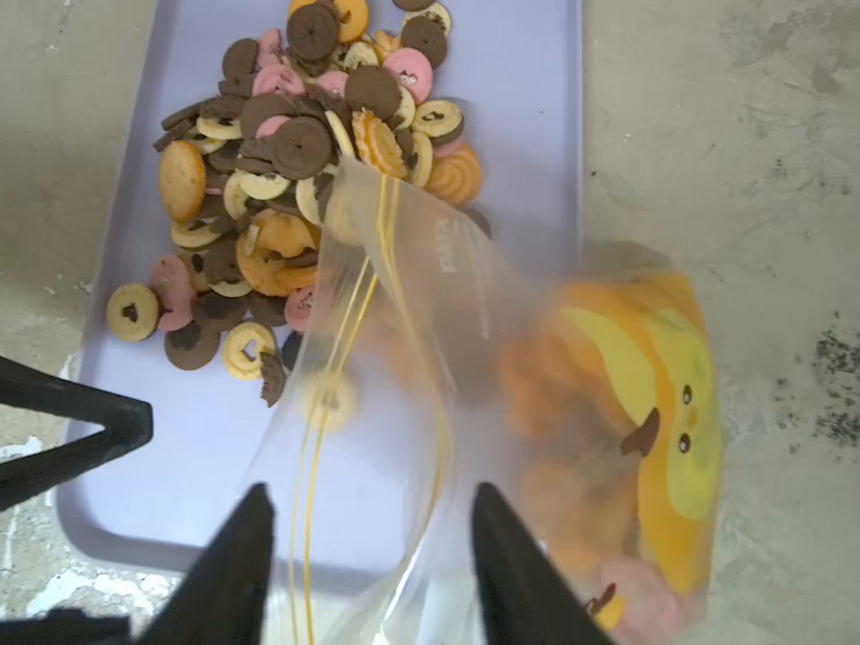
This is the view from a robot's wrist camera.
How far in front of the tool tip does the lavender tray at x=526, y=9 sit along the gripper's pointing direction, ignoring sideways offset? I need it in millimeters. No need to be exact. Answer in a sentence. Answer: That'd be 253 mm.
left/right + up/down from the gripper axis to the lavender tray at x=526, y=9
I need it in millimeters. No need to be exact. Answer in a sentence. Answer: Go 96 mm to the right and 98 mm up.
